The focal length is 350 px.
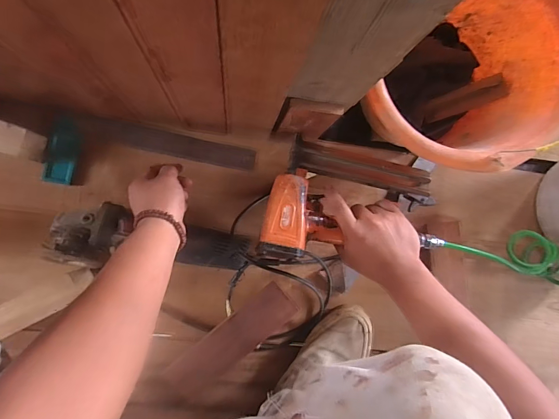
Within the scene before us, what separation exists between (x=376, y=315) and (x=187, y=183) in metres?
0.387

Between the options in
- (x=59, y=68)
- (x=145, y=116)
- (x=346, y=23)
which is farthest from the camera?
(x=145, y=116)

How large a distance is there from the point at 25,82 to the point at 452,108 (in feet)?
1.979

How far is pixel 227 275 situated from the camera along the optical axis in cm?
58.3

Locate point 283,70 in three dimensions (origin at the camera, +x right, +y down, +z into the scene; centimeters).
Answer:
(0.4, -12.5, 31.4)

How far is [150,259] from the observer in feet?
1.214

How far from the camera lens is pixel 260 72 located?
12.58 inches

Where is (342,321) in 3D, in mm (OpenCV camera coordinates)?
(101, 179, 558)

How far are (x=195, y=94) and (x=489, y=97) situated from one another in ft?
1.485

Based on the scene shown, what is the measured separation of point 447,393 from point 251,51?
0.902 ft

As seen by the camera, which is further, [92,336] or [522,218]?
[522,218]

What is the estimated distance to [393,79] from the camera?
0.573m

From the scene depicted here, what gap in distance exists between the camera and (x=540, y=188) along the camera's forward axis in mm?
649

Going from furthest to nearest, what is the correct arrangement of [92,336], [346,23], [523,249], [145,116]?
[523,249] → [145,116] → [92,336] → [346,23]

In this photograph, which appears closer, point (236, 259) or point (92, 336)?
point (92, 336)

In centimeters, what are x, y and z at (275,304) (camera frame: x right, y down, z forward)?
(-0.6, 14.9, 54.9)

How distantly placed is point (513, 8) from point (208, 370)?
0.695m

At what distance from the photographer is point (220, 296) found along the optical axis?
57.3 centimetres

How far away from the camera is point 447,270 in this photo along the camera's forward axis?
0.614m

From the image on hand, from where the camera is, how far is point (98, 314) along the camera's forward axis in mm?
296

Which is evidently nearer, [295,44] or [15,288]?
[295,44]

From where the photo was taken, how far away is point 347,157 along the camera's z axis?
1.670 ft

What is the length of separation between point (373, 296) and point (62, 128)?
0.568 m
